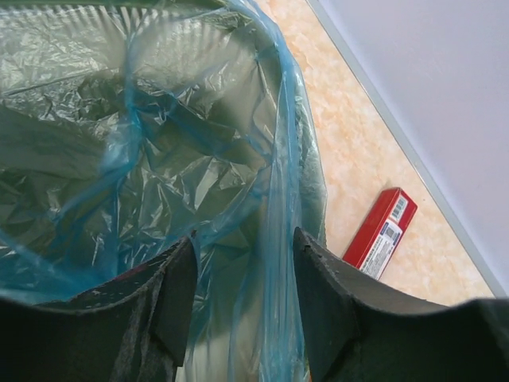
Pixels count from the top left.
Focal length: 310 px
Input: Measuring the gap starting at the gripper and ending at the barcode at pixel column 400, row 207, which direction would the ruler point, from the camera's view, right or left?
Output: Right.
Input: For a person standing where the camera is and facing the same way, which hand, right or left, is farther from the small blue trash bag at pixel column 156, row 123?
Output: Right.
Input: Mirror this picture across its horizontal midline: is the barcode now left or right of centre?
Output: Right.
